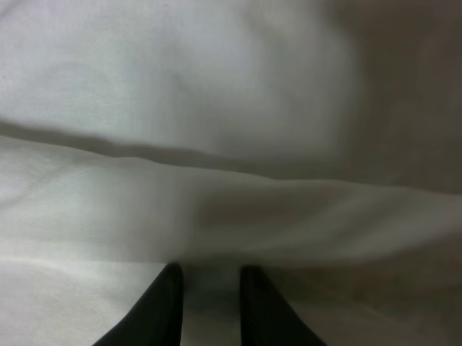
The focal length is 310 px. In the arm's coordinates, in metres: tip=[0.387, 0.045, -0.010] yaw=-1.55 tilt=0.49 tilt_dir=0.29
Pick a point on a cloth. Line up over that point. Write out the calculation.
Cloth: at (216, 135)
Spot straight below the gripper: (212, 283)
Gap right in the image ≈ 0.001 m
Gap up in the image ≈ 0.047 m
Image right, in the arm's axes = (cos(yaw), sin(yaw)) = (cos(-1.55), sin(-1.55)) = (0.021, -1.000)
Image up, in the arm's axes = (-sin(yaw), cos(yaw)) = (1.000, 0.021)
Move = gap right * image right + gap up * image up = 0.001 * (0.021, -1.000) + 0.047 * (1.000, 0.021) = (0.047, 0.000) m
Target = tip + move = (0.387, 0.045) + (0.047, 0.000) = (0.434, 0.045) m
Length of the move = sqrt(0.047^2 + 0.000^2) = 0.047 m
Lined up before the move (within 0.02 m)? 0.047 >= 0.02, so no
